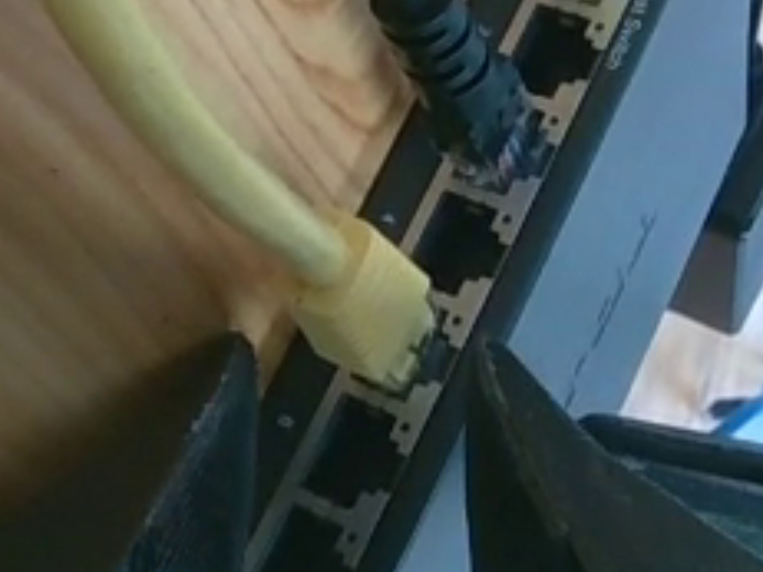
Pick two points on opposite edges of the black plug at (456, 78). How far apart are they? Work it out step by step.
True span ≈ 1.1 cm
Endpoints: (418, 97), (501, 57)
Span in pixels = √((501 - 418)² + (97 - 57)²) = 92 px
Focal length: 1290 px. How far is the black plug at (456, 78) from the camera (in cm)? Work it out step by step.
Depth = focal length × true span / span in pixels = 1290 × 1.1 / 92 = 15.4 cm
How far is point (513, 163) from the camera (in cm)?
16.3
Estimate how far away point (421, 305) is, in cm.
14.8
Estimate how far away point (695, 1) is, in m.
0.18
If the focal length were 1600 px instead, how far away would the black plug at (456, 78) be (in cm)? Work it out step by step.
Depth = focal length × true span / span in pixels = 1600 × 1.1 / 92 = 19.1 cm
